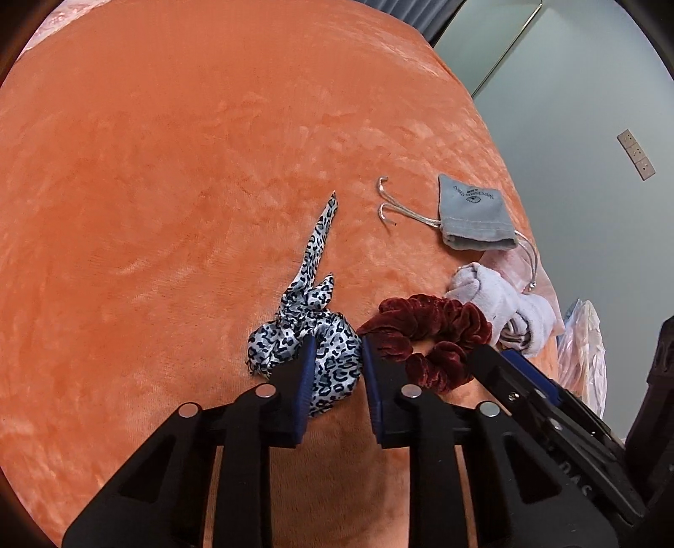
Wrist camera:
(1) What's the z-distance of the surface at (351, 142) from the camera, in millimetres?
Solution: 207 millimetres.
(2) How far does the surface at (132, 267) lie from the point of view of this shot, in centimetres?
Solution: That's 10.8 centimetres.
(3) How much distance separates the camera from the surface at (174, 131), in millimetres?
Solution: 145 millimetres from the camera.
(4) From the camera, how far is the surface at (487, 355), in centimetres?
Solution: Close to 11.6 centimetres.
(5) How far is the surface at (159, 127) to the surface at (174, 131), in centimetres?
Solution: Straight line: 1.7 centimetres.
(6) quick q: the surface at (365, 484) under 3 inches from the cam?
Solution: No
